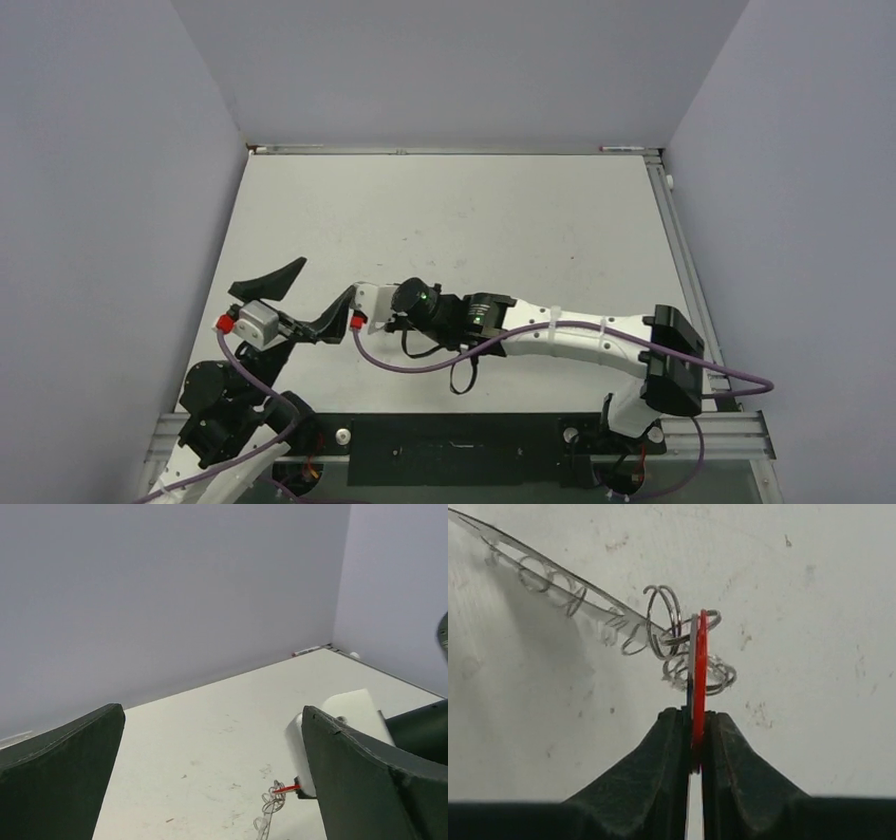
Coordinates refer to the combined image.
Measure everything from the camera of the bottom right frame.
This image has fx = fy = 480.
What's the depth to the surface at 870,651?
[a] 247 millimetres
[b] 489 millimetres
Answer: b
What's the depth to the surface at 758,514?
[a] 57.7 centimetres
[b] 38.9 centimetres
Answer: b
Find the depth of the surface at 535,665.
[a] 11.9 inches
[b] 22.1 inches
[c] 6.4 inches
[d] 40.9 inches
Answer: a
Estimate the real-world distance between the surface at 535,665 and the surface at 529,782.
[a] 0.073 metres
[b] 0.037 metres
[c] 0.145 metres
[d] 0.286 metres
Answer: a
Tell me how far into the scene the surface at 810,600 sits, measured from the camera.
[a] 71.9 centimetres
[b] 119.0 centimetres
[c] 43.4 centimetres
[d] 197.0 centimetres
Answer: c
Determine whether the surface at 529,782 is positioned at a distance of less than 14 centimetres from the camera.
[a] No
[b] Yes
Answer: a
